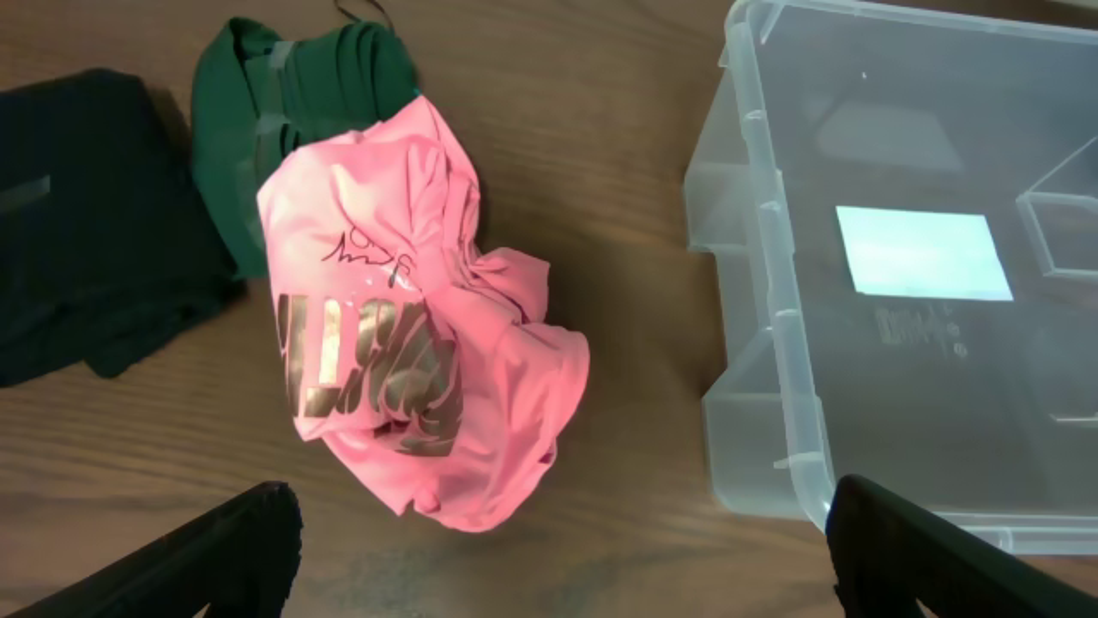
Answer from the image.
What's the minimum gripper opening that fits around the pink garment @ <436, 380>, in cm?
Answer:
15.7
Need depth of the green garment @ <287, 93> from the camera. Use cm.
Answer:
34.6
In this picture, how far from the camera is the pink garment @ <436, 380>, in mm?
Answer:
262
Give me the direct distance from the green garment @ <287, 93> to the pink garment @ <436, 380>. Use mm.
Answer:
219
